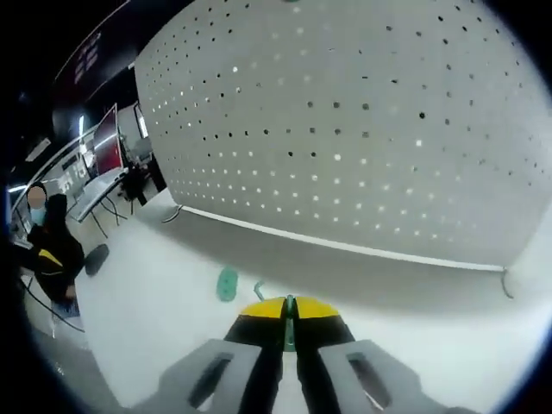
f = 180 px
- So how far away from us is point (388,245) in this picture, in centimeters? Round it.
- 20 centimeters from the camera.
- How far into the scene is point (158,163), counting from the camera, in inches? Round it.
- Approximately 12 inches.
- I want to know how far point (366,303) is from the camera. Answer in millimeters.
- Somewhere near 172 millimeters.
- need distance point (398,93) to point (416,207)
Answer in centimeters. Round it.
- My estimate is 12 centimeters.
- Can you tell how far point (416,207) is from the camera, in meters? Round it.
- The camera is 0.16 meters from point (416,207).
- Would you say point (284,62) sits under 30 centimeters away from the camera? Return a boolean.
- true
